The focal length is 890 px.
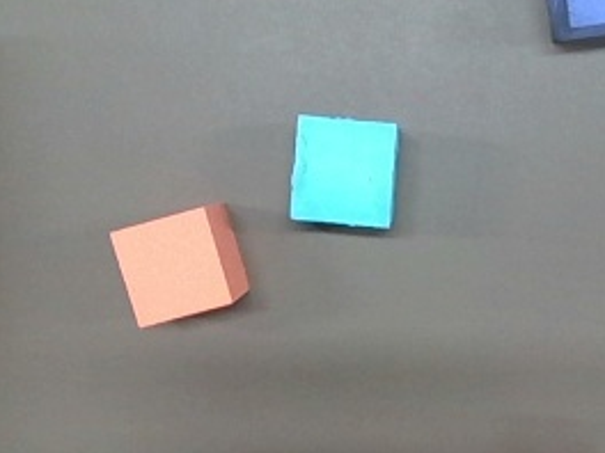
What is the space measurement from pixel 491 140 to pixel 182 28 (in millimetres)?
209

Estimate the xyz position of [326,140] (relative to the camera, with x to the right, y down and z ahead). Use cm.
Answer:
(1.5, -4.9, 51.7)

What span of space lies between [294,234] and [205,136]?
0.280ft

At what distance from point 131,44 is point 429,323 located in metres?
0.262

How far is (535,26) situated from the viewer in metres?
0.553

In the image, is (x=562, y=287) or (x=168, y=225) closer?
(x=168, y=225)

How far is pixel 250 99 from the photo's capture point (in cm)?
57.7

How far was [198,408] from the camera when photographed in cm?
59.8

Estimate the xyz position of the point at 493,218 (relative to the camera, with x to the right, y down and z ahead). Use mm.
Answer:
(123, -5, 566)

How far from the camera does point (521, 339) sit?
57.0cm

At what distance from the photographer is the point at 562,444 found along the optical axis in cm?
57.2

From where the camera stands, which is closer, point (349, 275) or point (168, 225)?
point (168, 225)

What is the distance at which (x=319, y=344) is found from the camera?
1.919 feet

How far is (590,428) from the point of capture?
0.569 meters

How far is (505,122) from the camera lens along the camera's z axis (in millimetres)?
560

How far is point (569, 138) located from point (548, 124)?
0.052 ft

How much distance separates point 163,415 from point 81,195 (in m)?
0.156

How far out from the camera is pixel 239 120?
1.900 feet

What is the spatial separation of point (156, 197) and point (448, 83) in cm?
20.1

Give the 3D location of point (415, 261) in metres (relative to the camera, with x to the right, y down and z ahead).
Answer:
(0.074, 0.023, 0.573)
